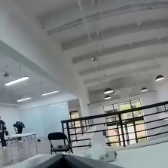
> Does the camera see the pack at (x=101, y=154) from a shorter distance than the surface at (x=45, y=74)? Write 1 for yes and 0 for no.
1
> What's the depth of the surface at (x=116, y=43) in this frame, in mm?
4587 mm
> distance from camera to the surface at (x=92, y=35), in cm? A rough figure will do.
384 cm
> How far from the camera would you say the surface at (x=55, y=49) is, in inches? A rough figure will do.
132 in
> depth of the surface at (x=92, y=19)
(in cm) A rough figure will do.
271 cm
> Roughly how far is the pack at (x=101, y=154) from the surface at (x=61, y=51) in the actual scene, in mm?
3807 mm
